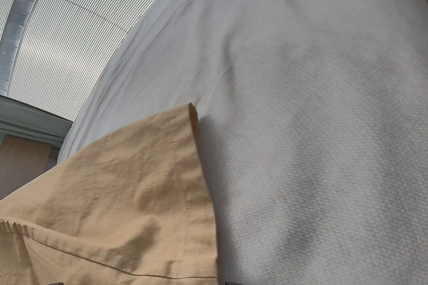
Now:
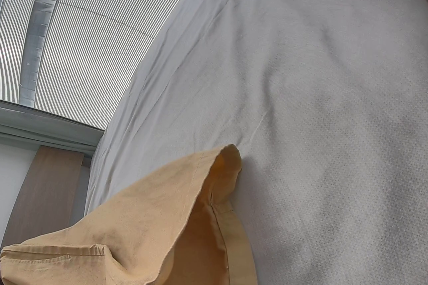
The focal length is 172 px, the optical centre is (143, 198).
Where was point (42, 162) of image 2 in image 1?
[7, 152]
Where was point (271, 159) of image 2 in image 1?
[230, 115]
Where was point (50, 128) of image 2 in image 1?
[18, 117]
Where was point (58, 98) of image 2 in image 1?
[31, 90]
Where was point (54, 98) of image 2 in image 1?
[27, 89]
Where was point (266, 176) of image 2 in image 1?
[224, 133]
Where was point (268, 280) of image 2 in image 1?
[232, 258]
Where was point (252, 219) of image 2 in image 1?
[209, 183]
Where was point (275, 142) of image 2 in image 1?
[235, 97]
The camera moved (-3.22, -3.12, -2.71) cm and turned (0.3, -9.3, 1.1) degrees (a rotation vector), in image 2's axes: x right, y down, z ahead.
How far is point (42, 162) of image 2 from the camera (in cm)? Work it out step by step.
Match in image 1: (7, 152)
Lens distortion: too large to triangulate
Estimated depth ≈ 123.2 cm
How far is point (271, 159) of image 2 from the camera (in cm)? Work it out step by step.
Match in image 1: (230, 115)
Lens distortion: too large to triangulate
Estimated depth ≈ 13.4 cm
